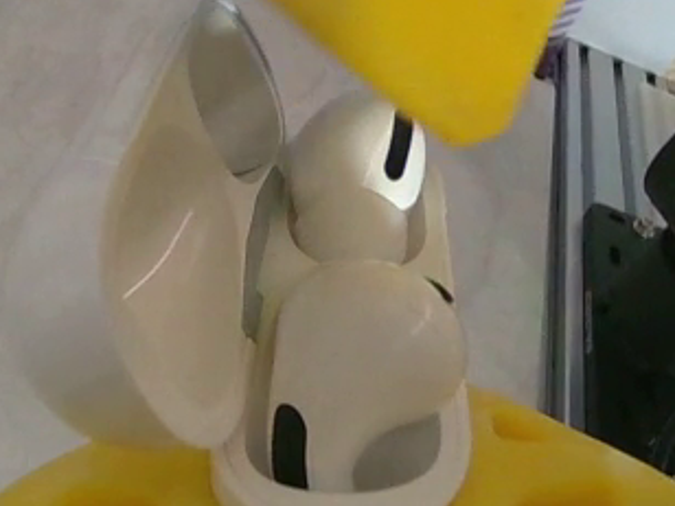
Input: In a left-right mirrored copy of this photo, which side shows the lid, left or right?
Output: right
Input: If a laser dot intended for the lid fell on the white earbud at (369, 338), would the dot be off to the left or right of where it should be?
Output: right
